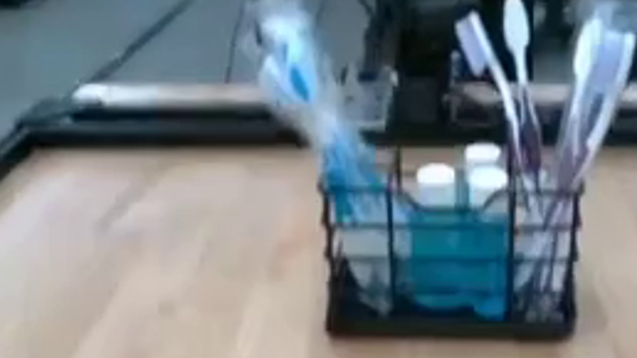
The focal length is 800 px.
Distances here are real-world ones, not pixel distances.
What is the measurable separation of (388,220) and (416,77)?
324mm

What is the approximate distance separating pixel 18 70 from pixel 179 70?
2.356 feet

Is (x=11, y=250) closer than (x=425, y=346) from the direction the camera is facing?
No

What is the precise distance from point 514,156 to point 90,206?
37.4 centimetres

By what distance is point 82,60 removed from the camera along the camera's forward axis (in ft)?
13.129

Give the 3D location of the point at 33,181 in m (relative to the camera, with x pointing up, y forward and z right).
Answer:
(-0.005, 0.755, -0.239)

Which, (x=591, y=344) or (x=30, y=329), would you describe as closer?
(x=591, y=344)

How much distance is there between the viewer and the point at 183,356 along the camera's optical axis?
0.502 metres

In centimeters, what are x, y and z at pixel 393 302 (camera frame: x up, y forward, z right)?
(-7.7, 49.4, 4.8)

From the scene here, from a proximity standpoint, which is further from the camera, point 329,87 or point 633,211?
point 633,211

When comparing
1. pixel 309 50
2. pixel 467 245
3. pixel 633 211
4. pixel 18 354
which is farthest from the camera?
pixel 633 211

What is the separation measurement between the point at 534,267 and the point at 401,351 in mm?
96

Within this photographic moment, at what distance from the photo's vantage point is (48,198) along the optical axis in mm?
720

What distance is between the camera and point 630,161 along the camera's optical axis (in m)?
0.703

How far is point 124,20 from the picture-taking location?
15.094 feet

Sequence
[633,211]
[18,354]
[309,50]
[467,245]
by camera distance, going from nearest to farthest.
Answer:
[309,50], [467,245], [18,354], [633,211]

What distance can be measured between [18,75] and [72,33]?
655 mm

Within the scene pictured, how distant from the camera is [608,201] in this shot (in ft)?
2.083

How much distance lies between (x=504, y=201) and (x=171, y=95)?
1.733 feet

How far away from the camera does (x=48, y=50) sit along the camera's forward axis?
4.200 metres

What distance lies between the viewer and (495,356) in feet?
1.533

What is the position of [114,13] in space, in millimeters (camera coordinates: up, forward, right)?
(884, 4776, -1068)

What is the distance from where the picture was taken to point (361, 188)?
458mm
